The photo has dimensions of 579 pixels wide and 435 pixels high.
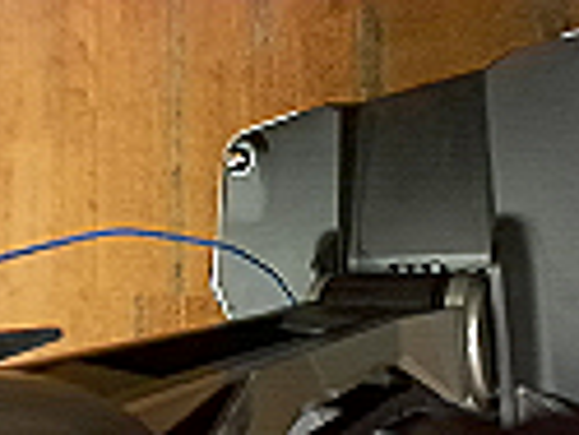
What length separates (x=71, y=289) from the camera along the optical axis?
1.569 meters

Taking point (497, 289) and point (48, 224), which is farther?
point (48, 224)

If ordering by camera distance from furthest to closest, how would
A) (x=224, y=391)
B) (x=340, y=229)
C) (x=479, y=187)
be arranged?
(x=340, y=229)
(x=479, y=187)
(x=224, y=391)

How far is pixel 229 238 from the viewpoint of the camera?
2.173 ft

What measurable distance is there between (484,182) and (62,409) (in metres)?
0.430

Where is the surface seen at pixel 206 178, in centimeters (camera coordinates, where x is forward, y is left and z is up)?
(115.0, 22.0, 10.6)

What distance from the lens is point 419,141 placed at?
518mm

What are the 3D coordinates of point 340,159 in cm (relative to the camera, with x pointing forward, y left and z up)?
(54.8, -6.8, 7.7)

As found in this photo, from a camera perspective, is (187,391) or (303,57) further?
(303,57)

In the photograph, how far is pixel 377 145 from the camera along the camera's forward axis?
55.8 centimetres

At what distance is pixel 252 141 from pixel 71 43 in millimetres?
1417

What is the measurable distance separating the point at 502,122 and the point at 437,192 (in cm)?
10.7

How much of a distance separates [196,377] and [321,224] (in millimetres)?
363

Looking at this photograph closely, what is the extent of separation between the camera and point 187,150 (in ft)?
3.960

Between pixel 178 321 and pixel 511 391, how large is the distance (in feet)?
3.244

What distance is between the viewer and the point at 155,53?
1324mm

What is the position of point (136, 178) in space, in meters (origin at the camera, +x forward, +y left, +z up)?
(1.365, 0.475, 0.124)

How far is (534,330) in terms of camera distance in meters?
0.360

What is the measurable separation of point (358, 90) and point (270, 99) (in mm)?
244

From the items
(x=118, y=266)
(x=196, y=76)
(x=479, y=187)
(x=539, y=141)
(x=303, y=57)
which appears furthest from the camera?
(x=118, y=266)

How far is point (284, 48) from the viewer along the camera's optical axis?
0.978 meters

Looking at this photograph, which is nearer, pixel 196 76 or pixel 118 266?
pixel 196 76

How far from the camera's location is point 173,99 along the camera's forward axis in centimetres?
125.6
